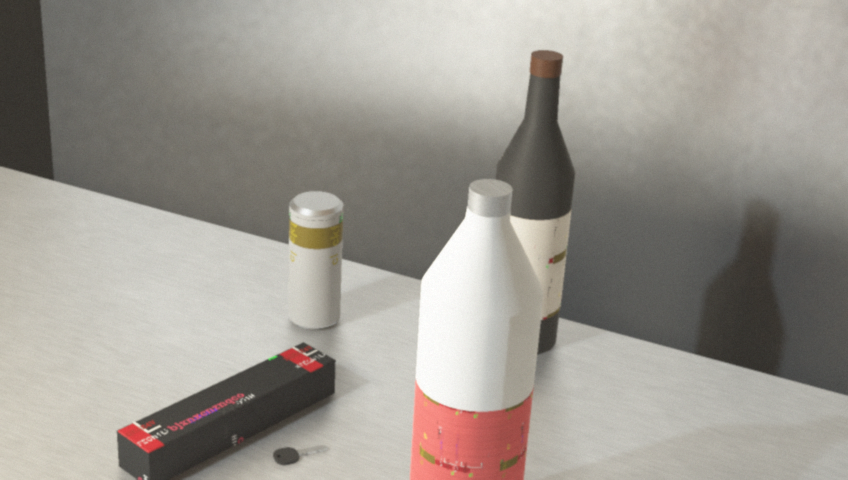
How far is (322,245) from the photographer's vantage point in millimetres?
1299

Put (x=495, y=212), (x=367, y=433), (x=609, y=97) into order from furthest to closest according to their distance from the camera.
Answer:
(x=609, y=97), (x=367, y=433), (x=495, y=212)

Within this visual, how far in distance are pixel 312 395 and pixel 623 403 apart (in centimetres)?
29.4

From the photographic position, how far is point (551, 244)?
1271 millimetres

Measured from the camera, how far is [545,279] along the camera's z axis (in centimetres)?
128.7

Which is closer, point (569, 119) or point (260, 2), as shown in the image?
point (569, 119)

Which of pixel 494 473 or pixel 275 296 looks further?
pixel 275 296

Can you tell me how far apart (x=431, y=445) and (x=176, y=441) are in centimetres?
24.5

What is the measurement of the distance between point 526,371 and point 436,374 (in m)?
0.07

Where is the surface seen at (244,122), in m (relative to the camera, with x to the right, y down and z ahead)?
(-0.243, -0.159, 1.796)

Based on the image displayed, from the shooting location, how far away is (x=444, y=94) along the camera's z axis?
1.65m

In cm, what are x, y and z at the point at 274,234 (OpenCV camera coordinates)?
(-20.9, -0.8, 184.8)

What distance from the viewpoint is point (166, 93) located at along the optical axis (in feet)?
6.02

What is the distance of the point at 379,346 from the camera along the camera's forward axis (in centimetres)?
132.3

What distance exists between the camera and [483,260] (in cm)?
91.6

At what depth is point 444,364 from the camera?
94.1cm

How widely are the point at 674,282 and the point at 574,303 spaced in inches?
5.41
